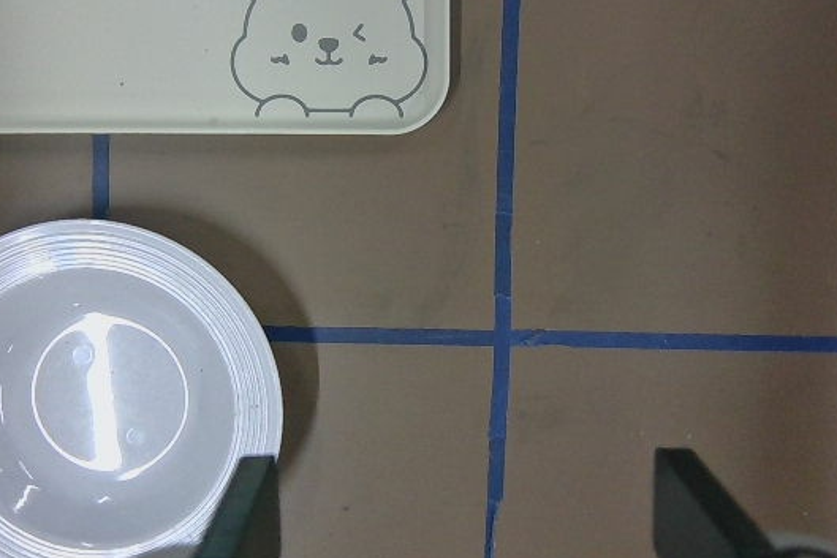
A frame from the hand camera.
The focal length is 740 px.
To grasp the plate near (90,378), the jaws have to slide left.
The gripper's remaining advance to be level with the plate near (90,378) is 27.8 cm.
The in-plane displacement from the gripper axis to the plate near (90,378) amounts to 20.5 cm left and 7.4 cm down.
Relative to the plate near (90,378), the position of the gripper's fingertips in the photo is lower.
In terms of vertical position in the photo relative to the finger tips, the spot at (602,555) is further down.
